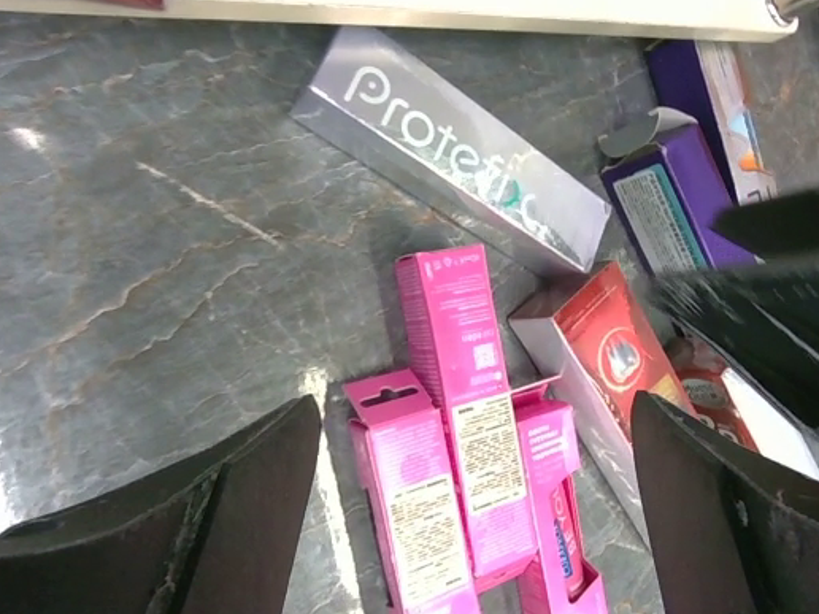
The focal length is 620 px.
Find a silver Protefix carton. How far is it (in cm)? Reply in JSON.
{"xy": [373, 102], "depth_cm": 27.4}
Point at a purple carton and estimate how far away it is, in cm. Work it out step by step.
Pixel: (664, 184)
Opposite edges: (624, 222), (721, 178)
Size in the image = sqrt((721 - 624)^2 + (222 - 178)^2) = 107 px
Physical size ≈ 6.3 cm
Depth = focal length * physical size / size in the image = 620 * 6.3 / 107 = 36.5 cm
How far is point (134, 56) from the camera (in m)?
0.26
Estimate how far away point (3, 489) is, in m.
0.23
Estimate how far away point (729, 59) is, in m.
0.41
